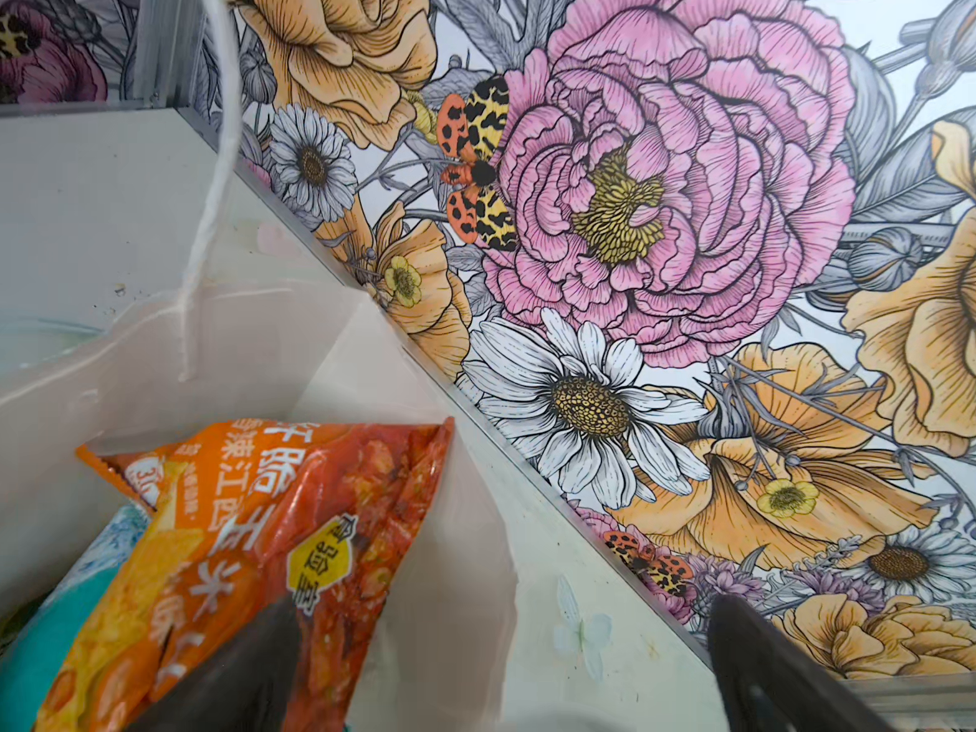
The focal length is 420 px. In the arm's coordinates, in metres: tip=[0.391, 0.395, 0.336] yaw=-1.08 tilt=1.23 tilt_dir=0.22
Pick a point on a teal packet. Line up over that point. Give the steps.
Teal packet: at (42, 637)
Going straight down, the gripper lands at: (359, 661)
Gap right in the image: about -0.087 m
Gap up in the image: about 0.005 m
Image right, in the arm's axes = (cos(yaw), sin(yaw)) = (cos(-1.08), sin(-1.08)) = (0.471, -0.882)
Image up, in the arm's axes = (-sin(yaw), cos(yaw)) = (0.882, 0.471)
Move = gap right * image right + gap up * image up = -0.087 * (0.471, -0.882) + 0.005 * (0.882, 0.471) = (-0.037, 0.079) m
New position = tip + move = (0.391, 0.395) + (-0.037, 0.079) = (0.354, 0.474) m
Distance to move = sqrt((-0.037)^2 + 0.079^2) = 0.087 m
Lined up before the move (within 0.02 m)? 0.087 >= 0.02, so no
